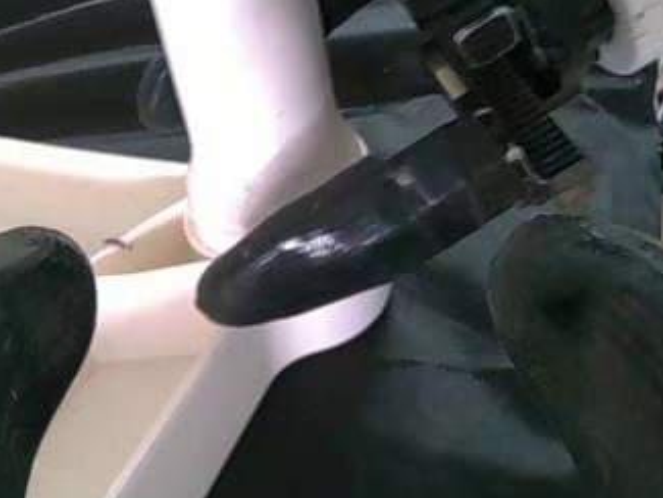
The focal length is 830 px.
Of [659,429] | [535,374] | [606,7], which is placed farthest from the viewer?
[606,7]

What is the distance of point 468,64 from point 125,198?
131 mm

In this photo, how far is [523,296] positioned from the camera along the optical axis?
0.10 m

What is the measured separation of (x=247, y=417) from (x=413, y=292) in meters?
0.06

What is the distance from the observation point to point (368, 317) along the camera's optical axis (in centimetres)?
23.8

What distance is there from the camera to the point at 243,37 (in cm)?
18.2

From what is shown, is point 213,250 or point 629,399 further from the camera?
point 213,250

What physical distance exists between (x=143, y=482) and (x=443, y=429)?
7.7cm

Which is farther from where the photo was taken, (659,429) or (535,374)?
(535,374)

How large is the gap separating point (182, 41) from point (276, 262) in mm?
55

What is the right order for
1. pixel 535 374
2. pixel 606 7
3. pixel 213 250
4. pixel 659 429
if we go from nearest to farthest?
pixel 659 429 < pixel 535 374 < pixel 606 7 < pixel 213 250

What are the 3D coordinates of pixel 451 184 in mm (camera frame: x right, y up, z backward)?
(23, 12, -165)

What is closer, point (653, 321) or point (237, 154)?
point (653, 321)

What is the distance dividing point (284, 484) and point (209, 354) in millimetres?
39

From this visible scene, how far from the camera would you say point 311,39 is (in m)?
0.19

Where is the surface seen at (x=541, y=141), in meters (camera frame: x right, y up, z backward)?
(0.039, 0.020, -0.162)

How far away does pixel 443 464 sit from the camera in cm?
20.5

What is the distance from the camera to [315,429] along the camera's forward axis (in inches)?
8.55

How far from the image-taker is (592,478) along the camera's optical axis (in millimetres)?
86

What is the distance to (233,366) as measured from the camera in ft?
0.68

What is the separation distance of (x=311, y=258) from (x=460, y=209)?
32mm

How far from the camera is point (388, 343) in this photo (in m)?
0.23

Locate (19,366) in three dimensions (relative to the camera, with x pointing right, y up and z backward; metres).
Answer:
(-0.029, -0.011, -0.075)
